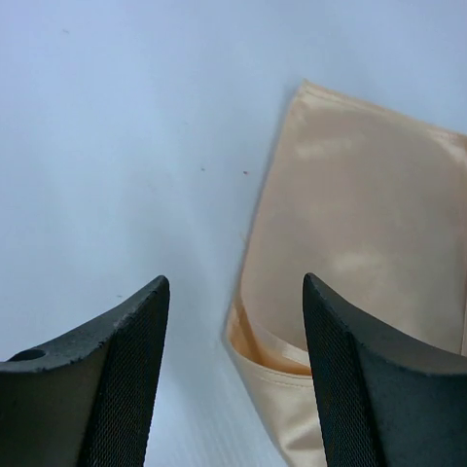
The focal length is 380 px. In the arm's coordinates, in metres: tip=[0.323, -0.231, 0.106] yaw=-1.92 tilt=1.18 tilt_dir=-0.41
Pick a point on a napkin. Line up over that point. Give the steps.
Napkin: at (377, 224)
Where the gripper would land: (212, 307)
Offset right in the image ≈ 0.114 m
Offset up in the image ≈ 0.058 m
Image right, in the arm's axes = (cos(yaw), sin(yaw)) = (cos(-1.92), sin(-1.92)) = (-0.342, -0.940)
Image up, in the arm's axes = (-sin(yaw), cos(yaw)) = (0.940, -0.342)
Move = offset right · image right + offset up · image up = 0.114 · (-0.342, -0.940) + 0.058 · (0.940, -0.342) = (0.016, -0.127) m
New position = tip + move = (0.323, -0.231) + (0.016, -0.127) = (0.339, -0.358) m
Distance to move = √(0.016² + (-0.127)²) = 0.128 m
Lined up before moving (within 0.02 m)? 0.128 ≥ 0.02, so no
